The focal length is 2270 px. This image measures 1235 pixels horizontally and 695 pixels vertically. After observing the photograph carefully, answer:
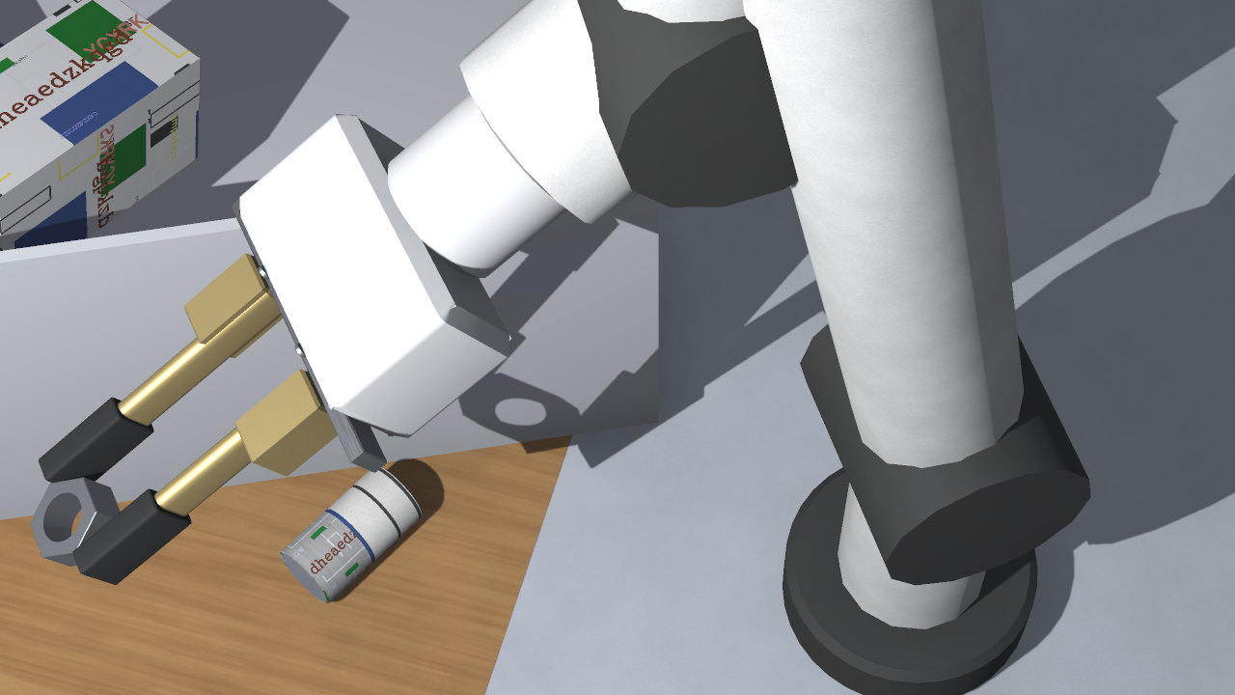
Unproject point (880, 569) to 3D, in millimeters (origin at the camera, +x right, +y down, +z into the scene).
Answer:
(114, 96, 979)

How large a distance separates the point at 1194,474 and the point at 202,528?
1.570 feet

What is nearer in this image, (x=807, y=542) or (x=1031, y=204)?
(x=807, y=542)

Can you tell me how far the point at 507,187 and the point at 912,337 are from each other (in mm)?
164

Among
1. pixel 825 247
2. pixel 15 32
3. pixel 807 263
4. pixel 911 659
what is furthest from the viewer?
pixel 15 32

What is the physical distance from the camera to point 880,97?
636mm

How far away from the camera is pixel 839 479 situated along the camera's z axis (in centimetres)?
105.6

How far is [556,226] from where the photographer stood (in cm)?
94.5

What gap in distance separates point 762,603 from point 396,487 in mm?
180

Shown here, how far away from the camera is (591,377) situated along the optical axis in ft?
3.487

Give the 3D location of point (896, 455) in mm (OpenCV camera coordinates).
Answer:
(108, 41, 873)

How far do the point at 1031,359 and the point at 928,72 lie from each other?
51.4 centimetres

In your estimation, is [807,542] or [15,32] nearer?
[807,542]

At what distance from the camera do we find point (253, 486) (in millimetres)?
1098

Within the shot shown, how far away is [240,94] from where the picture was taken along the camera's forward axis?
1.211 meters

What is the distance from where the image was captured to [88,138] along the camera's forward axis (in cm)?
101.9

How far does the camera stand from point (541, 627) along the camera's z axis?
1.059 meters
